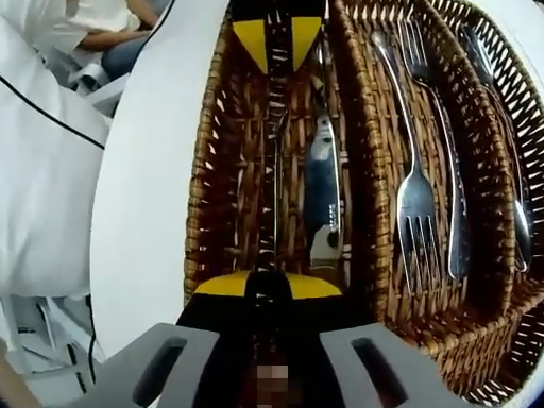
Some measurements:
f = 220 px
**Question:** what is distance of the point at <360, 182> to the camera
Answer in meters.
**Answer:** Maybe 0.116 m.

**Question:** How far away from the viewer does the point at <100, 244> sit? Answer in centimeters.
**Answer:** It's roughly 17.0 cm from the lens.

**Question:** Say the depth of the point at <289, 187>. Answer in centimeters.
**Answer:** About 13.8 cm from the camera.

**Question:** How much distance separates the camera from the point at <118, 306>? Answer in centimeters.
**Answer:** Looks like 15.6 cm.

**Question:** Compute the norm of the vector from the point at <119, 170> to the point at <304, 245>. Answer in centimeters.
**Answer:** 18.0 cm

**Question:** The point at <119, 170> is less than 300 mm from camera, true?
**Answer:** Yes.

